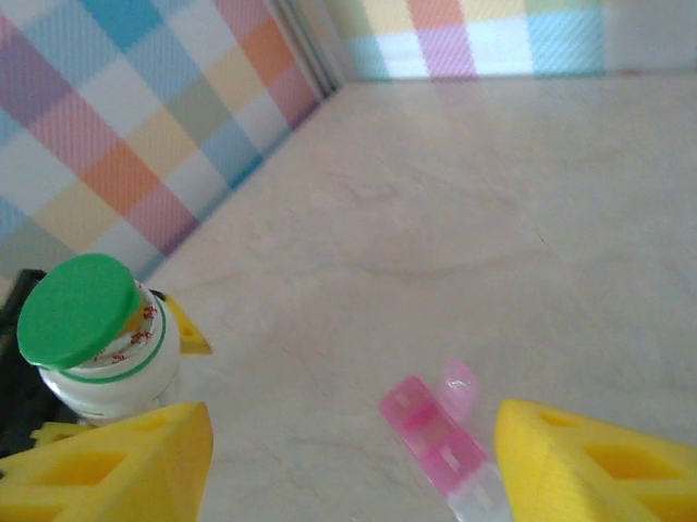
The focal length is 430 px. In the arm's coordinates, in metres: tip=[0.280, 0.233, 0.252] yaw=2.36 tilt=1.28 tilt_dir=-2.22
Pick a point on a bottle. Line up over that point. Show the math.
Bottle: at (100, 337)
Spot straight below the gripper: below the image
Error right in the image ≈ -0.076 m
Error up in the image ≈ 0.035 m
Image right, in the arm's axes = (cos(yaw), sin(yaw)) = (cos(2.36), sin(2.36)) = (-0.710, 0.704)
Image up, in the arm's axes = (-sin(yaw), cos(yaw)) = (-0.704, -0.710)
Move = error right × image right + error up × image up = -0.076 × (-0.710, 0.704) + 0.035 × (-0.704, -0.710) = (0.029, -0.078) m
Target = tip + move = (0.280, 0.233) + (0.029, -0.078) = (0.309, 0.155) m
Length of the move = √(0.029² + (-0.078)²) = 0.083 m
Lined up before moving (within 0.02 m)? 0.083 ≥ 0.02, so no
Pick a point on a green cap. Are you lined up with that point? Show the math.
Green cap: at (81, 305)
Spot straight below the gripper: below the image
Error right in the image ≈ -0.083 m
Error up in the image ≈ 0.046 m
Image right, in the arm's axes = (cos(yaw), sin(yaw)) = (cos(2.36), sin(2.36)) = (-0.710, 0.704)
Image up, in the arm's axes = (-sin(yaw), cos(yaw)) = (-0.704, -0.710)
Move = error right × image right + error up × image up = -0.083 × (-0.710, 0.704) + 0.046 × (-0.704, -0.710) = (0.027, -0.091) m
Target = tip + move = (0.280, 0.233) + (0.027, -0.091) = (0.307, 0.142) m
Length of the move = √(0.027² + (-0.091)²) = 0.095 m
Lined up (within 0.02 m)? 0.095 ≥ 0.02, so no
